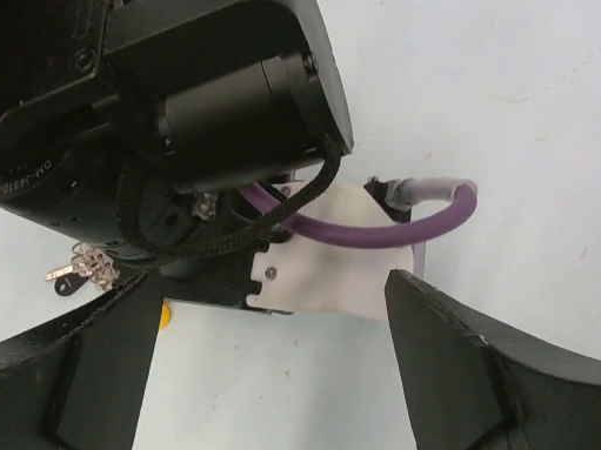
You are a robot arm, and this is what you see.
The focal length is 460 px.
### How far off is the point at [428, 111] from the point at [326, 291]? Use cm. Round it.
The distance from the point at [326, 291] to the point at [428, 111] is 22 centimetres.

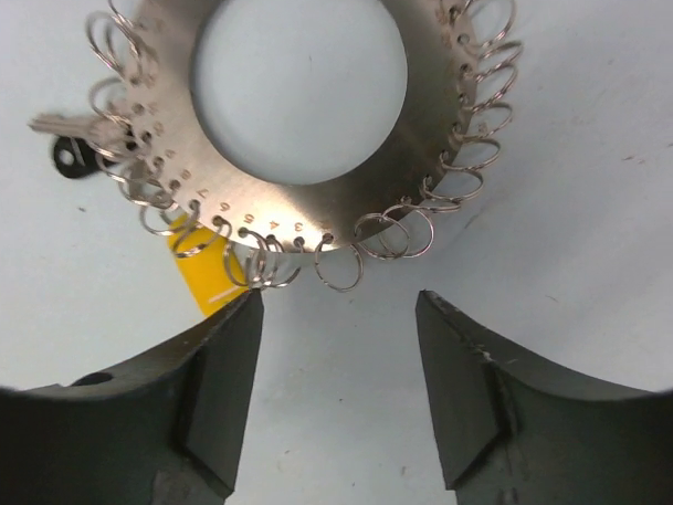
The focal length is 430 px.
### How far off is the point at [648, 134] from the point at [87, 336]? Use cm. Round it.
The distance from the point at [87, 336] to the point at [648, 134] is 25 centimetres.

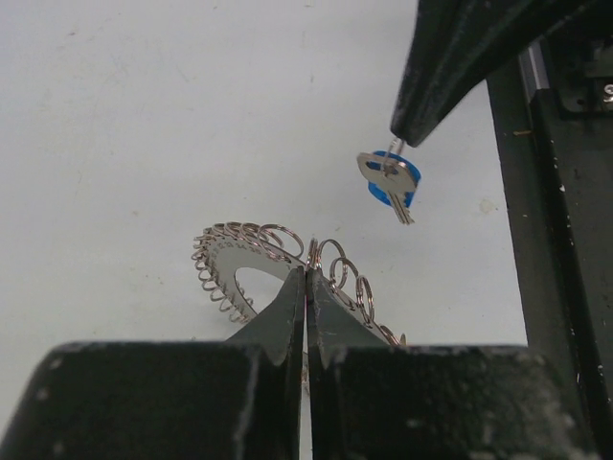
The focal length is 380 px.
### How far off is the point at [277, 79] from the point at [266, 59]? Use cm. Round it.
The distance from the point at [266, 59] to the point at [277, 79] is 3 centimetres.

